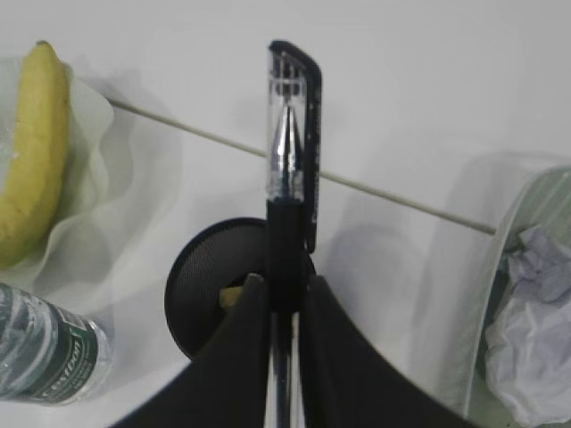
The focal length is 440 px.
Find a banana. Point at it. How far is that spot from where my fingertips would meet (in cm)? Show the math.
Where the fingertips would meet: at (282, 289), depth ≈ 12.1 cm
Banana: at (34, 178), depth ≈ 36.0 cm
Forward = object depth - fingertip depth = 36.0 - 12.1 = 23.9 cm
Right of the fingertips ≈ -20.5 cm
Down from the fingertips ≈ -4.0 cm
Distance = √(forward² + right² + down²) = √(23.9² + (-20.5)² + (-4.0)²) = 31.7 cm
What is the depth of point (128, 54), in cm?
46.3
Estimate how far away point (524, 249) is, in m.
0.313
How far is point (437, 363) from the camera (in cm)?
30.3
